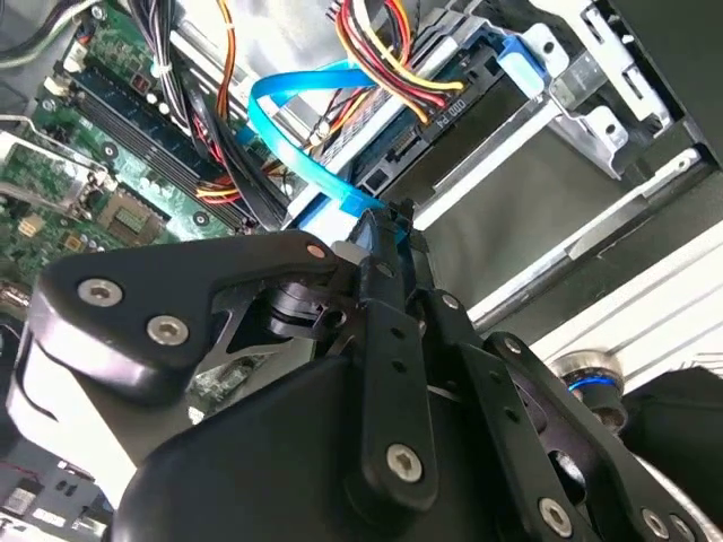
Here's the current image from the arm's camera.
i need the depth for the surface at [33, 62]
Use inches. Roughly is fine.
11

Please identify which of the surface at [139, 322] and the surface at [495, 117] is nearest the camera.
surface at [139, 322]

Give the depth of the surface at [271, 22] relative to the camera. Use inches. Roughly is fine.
11

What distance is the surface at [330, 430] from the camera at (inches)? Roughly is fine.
3

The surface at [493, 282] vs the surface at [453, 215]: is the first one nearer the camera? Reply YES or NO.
YES

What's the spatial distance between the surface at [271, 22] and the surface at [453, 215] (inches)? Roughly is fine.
7

